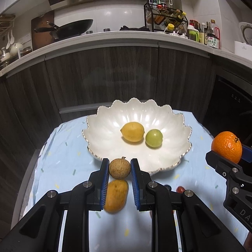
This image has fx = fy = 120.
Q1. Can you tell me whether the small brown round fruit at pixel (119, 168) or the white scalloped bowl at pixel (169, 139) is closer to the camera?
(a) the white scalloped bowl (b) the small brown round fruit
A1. (b) the small brown round fruit

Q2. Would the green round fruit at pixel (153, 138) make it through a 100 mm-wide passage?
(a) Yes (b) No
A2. (a) Yes

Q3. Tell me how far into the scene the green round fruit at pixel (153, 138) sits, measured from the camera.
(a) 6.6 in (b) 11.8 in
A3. (b) 11.8 in

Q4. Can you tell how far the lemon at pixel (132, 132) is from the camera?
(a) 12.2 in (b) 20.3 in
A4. (a) 12.2 in

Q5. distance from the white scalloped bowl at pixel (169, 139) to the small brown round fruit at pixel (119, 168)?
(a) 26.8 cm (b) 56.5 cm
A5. (a) 26.8 cm

